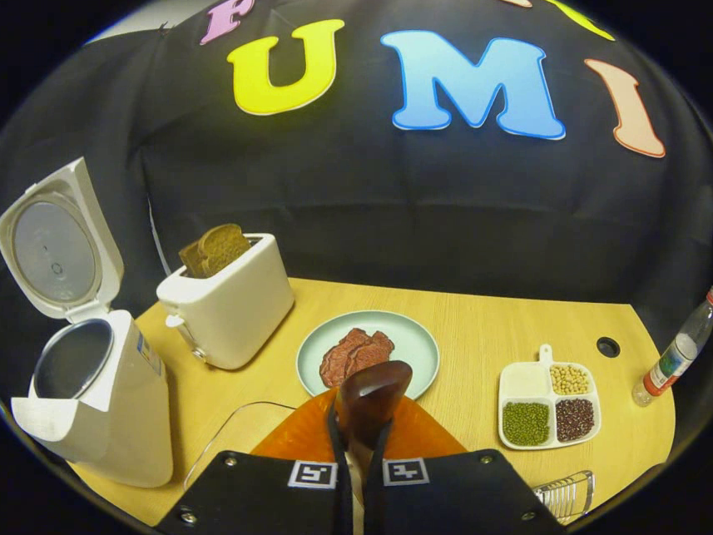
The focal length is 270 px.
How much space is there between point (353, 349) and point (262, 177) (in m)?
0.500

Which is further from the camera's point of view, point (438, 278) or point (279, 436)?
point (438, 278)

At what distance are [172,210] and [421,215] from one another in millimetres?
771

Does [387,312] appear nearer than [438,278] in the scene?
Yes

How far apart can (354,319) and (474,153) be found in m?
0.427

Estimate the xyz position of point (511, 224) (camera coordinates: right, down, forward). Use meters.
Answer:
(0.317, -0.103, 0.477)

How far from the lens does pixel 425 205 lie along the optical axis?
52.6 centimetres

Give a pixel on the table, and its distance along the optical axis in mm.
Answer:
(487, 330), 413 mm

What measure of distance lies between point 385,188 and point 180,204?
0.641m

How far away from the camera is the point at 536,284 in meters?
0.509

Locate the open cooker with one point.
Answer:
[96, 397]

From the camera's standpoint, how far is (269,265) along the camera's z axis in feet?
1.485

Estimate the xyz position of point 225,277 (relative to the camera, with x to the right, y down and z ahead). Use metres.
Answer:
(-0.189, 0.015, 0.355)

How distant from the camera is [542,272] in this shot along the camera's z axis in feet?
1.611

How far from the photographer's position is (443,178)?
0.487 m

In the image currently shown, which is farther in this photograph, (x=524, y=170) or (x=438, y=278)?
(x=438, y=278)

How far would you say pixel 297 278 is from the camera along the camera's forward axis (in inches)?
28.37

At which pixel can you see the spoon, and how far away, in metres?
[372, 393], 0.087 metres

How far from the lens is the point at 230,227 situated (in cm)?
41.9

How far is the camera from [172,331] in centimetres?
48.9
